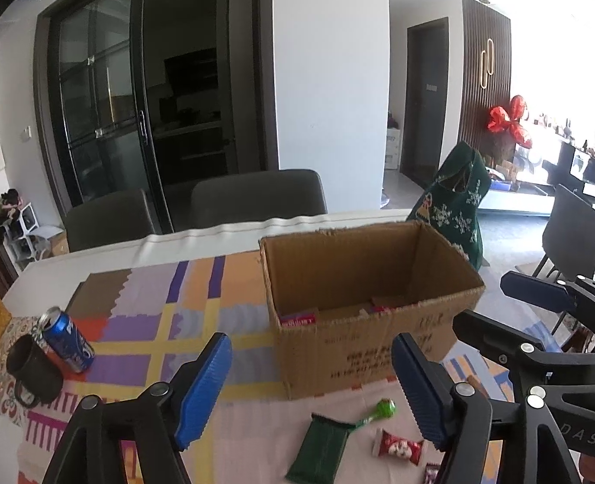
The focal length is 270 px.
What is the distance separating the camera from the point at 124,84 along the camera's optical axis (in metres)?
1.184

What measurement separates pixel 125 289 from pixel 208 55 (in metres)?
3.261

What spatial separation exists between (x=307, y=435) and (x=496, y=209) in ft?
8.805

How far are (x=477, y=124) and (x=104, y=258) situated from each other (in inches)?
114.41

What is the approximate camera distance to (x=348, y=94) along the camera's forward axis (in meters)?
1.212

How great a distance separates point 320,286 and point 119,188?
164.4cm

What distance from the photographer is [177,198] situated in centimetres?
281.8

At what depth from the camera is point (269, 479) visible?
0.652ft

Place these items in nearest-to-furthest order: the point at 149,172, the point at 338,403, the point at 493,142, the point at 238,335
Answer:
the point at 338,403, the point at 238,335, the point at 149,172, the point at 493,142

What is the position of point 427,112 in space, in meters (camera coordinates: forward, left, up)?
(2.825, -1.622, 1.697)

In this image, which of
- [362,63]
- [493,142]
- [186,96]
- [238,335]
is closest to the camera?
[238,335]

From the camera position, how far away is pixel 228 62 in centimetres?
125.3

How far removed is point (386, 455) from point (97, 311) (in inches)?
22.42

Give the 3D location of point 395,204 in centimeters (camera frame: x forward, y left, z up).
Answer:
(255.0, -98.6, 39.7)

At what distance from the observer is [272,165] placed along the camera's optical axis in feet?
4.518

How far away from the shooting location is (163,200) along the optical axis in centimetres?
148.0

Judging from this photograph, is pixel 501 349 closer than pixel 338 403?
Yes

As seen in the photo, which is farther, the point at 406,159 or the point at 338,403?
the point at 406,159

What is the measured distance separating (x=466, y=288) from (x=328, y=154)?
123.1 cm

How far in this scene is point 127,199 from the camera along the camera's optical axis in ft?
2.407

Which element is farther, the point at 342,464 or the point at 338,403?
the point at 338,403

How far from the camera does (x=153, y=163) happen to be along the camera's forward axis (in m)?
1.356

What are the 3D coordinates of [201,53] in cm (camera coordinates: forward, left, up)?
(252.7, 120.7, 234.6)
